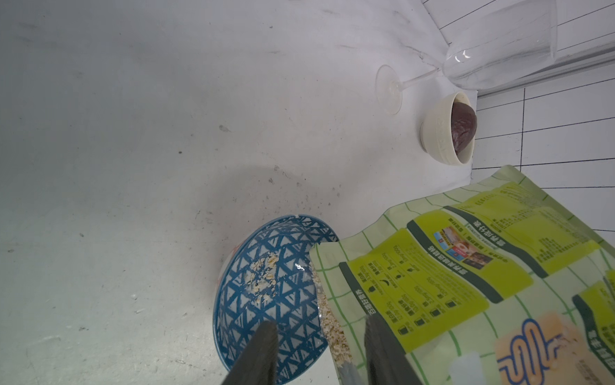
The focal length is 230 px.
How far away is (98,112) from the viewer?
0.148 m

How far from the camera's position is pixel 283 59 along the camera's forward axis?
0.236 metres

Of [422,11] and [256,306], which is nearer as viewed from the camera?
[256,306]

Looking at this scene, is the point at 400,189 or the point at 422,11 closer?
the point at 400,189

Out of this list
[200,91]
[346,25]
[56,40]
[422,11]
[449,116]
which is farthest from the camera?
[422,11]

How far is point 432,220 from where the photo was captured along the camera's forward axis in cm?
17.4

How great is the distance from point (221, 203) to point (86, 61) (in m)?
0.118

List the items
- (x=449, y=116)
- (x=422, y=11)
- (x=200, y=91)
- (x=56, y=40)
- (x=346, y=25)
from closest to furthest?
(x=56, y=40) < (x=200, y=91) < (x=346, y=25) < (x=449, y=116) < (x=422, y=11)

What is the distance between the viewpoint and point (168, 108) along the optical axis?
6.78 inches

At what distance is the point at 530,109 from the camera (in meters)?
0.571

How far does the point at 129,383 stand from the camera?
0.159 metres

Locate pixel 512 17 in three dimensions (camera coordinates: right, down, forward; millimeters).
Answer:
(198, -159, 226)

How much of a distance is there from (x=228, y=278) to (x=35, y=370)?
0.112 meters

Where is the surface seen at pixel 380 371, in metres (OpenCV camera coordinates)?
(0.022, 0.051, 0.070)

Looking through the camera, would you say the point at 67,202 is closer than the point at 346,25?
Yes

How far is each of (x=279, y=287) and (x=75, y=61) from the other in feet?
0.686

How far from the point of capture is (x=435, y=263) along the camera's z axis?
143 mm

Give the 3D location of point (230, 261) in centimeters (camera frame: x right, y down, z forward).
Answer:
(-4.9, 4.2, 14.9)

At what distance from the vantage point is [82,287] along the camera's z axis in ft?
0.472

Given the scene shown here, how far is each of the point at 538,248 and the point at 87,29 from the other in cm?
30.2

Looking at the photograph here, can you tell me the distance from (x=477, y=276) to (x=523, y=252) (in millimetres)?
37

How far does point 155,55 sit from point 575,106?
2.584 feet

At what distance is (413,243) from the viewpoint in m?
0.161
